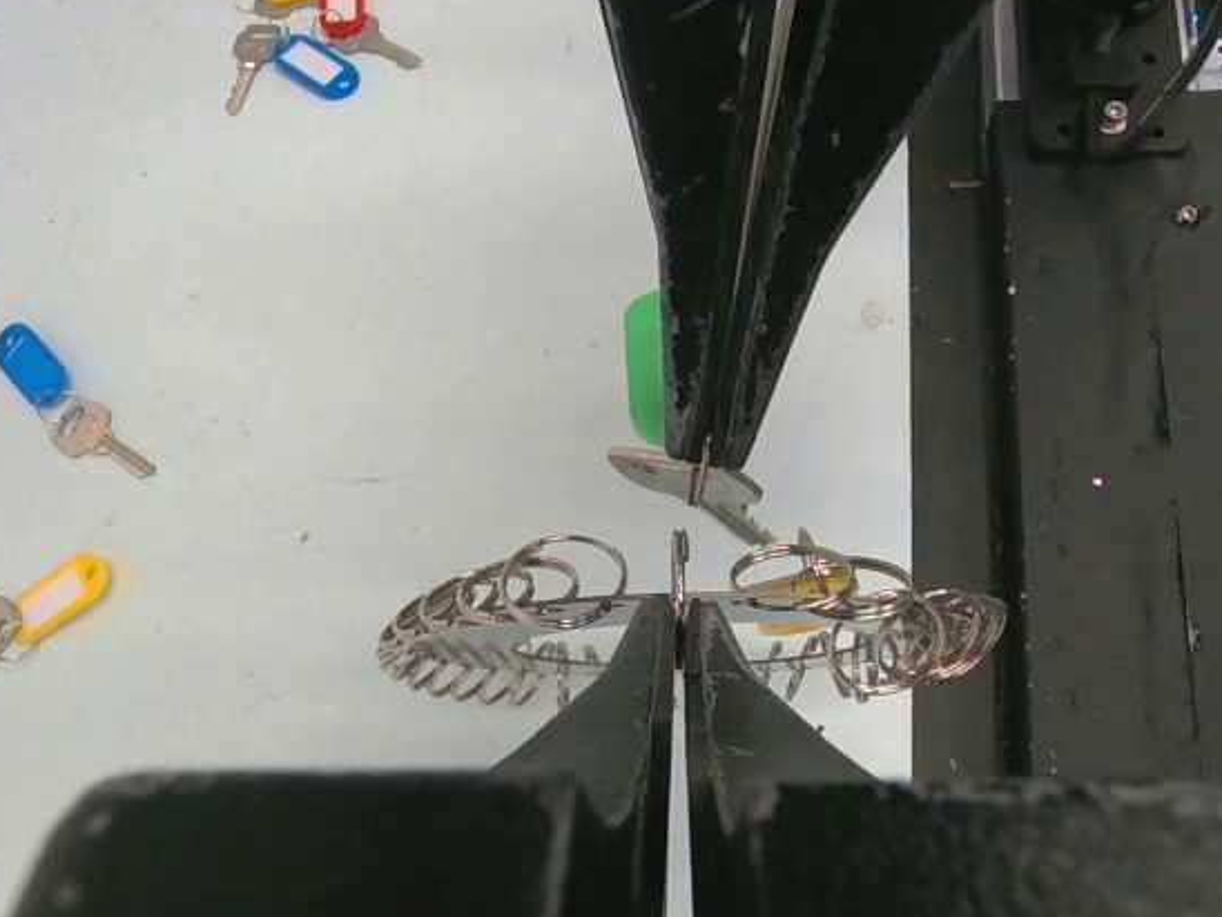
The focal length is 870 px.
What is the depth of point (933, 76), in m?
0.083
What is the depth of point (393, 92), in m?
0.425
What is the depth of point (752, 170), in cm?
9.4
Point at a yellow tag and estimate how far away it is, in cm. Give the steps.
Location: (74, 585)
Edges: (22, 624), (105, 564)
Span in pixels = √((105 − 22)² + (624 − 564)²) = 102 px
Real span ≈ 4.1 cm
Distance from the camera = focal length × real span / span in pixels = 870 × 4.1 / 102 = 35.0 cm
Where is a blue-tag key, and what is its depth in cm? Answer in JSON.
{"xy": [30, 364], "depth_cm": 38.3}
